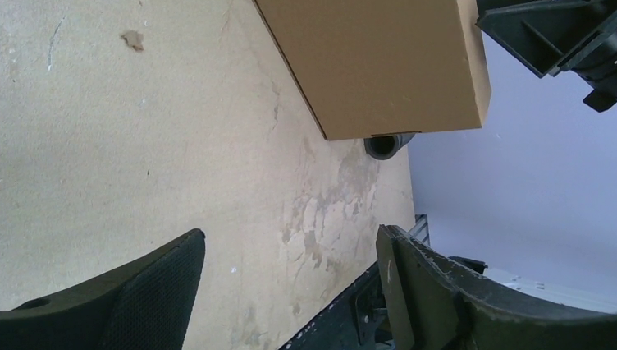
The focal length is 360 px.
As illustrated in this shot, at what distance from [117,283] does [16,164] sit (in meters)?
0.15

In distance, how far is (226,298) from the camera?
11.77 inches

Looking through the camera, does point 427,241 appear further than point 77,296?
Yes

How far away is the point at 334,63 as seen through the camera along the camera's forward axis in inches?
14.25

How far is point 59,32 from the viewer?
0.21 metres

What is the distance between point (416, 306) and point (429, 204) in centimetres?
72.2

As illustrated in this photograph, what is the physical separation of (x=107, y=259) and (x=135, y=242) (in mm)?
20

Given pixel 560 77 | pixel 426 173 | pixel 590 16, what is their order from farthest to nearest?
1. pixel 426 173
2. pixel 560 77
3. pixel 590 16

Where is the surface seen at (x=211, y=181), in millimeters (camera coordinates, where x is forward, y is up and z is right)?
(295, -6, -81)

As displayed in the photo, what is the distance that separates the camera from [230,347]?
11.81 inches

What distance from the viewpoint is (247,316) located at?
31.9cm

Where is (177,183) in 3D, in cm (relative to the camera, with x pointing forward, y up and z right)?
(26.7, -0.6, -9.8)

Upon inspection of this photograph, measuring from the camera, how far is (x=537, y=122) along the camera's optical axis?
66.1 cm

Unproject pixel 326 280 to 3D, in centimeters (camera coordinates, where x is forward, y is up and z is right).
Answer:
(43.5, -12.9, 2.2)

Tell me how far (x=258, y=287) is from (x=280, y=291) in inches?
1.33

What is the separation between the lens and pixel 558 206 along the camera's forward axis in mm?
661

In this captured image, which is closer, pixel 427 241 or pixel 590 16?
pixel 590 16

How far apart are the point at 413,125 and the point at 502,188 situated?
0.45m

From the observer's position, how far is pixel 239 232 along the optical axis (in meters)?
0.32

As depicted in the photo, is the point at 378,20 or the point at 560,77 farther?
the point at 560,77

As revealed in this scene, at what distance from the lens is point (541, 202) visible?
67.5 cm

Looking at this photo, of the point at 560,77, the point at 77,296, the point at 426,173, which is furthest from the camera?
the point at 426,173

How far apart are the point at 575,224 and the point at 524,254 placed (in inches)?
4.22
